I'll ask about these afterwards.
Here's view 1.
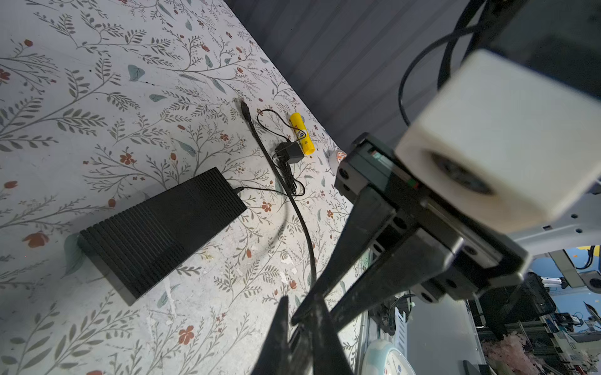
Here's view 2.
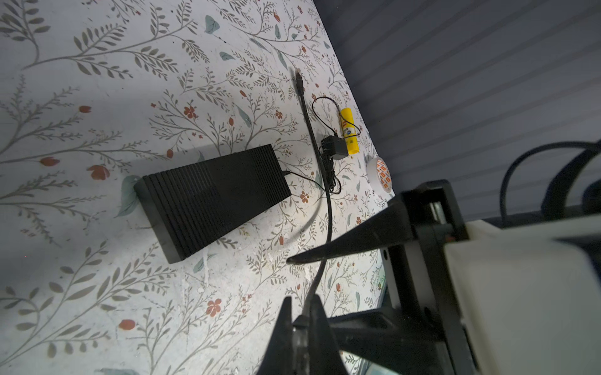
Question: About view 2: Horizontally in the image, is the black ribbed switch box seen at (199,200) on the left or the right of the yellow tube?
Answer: left

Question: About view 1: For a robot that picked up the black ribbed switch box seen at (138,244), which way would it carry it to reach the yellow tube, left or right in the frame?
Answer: right

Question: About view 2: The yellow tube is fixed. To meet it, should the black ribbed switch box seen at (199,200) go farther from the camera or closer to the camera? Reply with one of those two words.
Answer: farther

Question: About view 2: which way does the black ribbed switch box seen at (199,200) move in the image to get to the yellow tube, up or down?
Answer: up

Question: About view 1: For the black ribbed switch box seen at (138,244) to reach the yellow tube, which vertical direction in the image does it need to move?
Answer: up

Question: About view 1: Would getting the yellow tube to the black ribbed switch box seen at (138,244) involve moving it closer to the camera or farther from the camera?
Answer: closer

